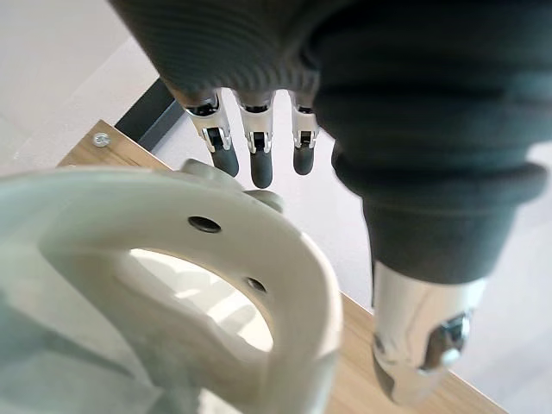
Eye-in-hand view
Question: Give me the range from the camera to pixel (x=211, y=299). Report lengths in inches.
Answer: Depth: 5.6 in.

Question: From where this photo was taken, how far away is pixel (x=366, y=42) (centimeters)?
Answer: It's 4.6 cm away.

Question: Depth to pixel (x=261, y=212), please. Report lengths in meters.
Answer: I'd say 0.114 m.

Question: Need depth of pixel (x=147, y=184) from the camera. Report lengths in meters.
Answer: About 0.109 m.

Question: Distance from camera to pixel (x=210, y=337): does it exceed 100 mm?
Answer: Yes.

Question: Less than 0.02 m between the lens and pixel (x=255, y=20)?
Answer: No.

